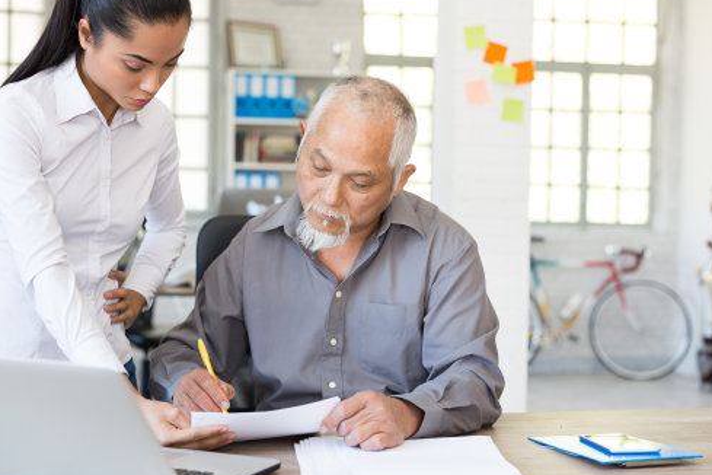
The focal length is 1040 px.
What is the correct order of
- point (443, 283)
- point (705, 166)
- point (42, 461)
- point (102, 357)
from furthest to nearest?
point (705, 166) > point (443, 283) > point (102, 357) > point (42, 461)

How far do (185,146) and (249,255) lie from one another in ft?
17.5

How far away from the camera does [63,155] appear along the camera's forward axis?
1.74 metres

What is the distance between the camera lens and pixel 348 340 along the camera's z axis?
192 cm

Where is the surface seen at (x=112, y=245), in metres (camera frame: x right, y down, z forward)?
(-0.44, 0.01, 1.85)

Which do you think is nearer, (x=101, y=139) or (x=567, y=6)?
(x=101, y=139)

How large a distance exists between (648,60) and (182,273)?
177 inches

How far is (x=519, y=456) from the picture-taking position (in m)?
1.52

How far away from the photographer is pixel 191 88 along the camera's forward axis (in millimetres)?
7184

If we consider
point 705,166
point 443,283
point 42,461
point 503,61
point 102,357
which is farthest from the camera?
point 705,166

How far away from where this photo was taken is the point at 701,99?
23.9ft

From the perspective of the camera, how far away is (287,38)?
7.12m

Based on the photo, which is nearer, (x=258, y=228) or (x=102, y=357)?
(x=102, y=357)

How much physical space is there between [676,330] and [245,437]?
6436 millimetres

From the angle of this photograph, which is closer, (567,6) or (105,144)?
(105,144)

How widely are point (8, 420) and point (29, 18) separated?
249 inches

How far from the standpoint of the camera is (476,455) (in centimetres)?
147

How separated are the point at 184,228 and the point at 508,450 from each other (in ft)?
2.87

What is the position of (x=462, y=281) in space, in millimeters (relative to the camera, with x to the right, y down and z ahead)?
(194, 81, 1902)

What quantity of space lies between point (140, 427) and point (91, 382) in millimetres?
74

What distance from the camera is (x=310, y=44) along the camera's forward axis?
715 cm

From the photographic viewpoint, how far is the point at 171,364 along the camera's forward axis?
1.80 meters

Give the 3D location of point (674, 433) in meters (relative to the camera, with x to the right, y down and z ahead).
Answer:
(0.52, 0.32, 1.70)
